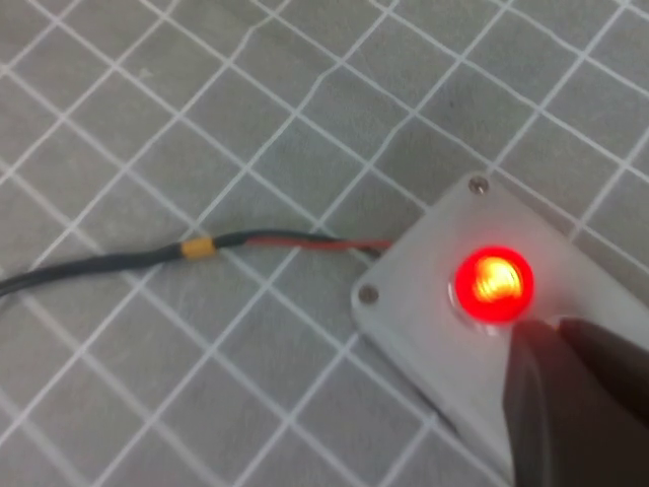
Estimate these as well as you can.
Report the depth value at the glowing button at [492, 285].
approx. 0.209 meters
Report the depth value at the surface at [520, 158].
approx. 0.309 meters
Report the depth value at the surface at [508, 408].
approx. 0.116 meters
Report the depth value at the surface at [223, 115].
approx. 0.330 meters
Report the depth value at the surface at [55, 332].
approx. 0.301 meters
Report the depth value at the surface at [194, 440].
approx. 0.280 meters
